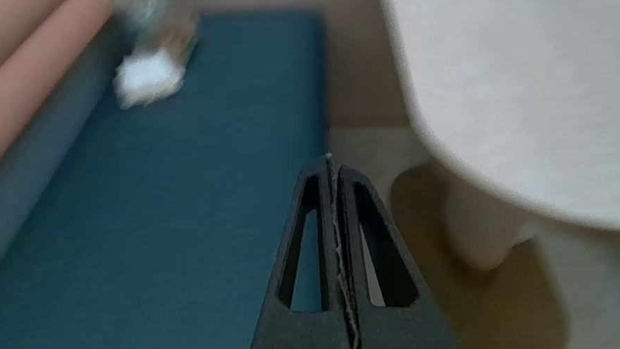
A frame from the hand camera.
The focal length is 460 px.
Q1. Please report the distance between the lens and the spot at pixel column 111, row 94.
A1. 109.9 centimeters

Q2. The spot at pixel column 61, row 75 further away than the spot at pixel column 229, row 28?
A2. no

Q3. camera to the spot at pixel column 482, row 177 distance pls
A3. 39.5 centimeters

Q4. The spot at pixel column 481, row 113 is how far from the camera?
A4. 46.9 centimeters

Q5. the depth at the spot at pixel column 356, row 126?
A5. 180.5 centimeters

